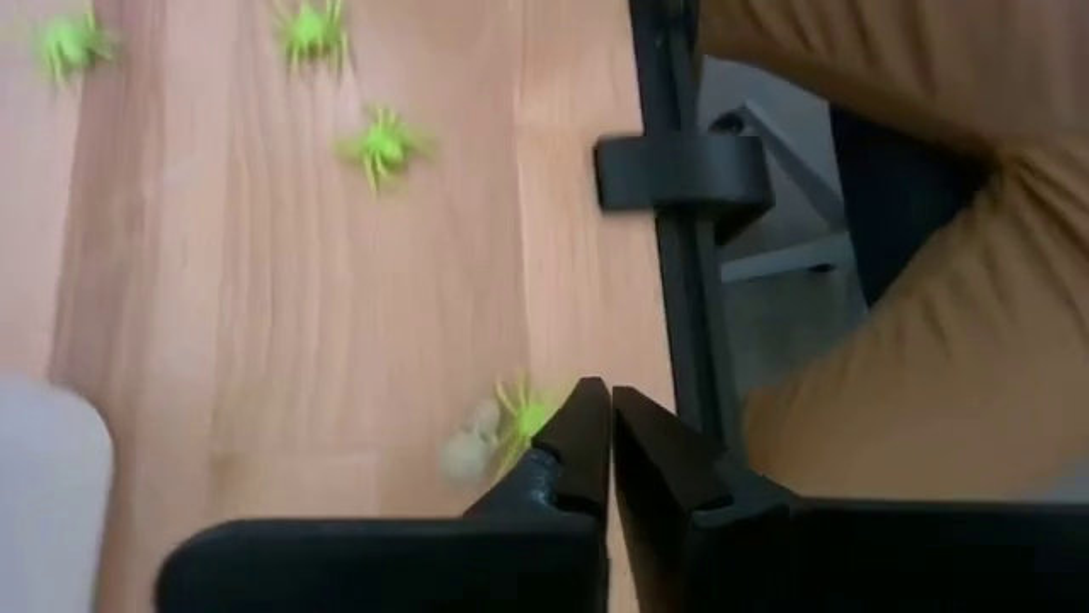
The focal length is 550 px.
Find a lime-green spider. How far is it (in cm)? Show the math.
Location: (312, 31)
Edges: (283, 40), (344, 31)
Apparent size = √((344 - 283)² + (40 - 31)²) = 62 px
Real size ≈ 2.0 cm
Distance from the camera = focal length · real size / apparent size = 550 · 2.0 / 62 = 17.7 cm
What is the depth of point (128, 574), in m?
0.15
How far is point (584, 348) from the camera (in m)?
0.17
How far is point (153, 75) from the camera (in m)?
0.18
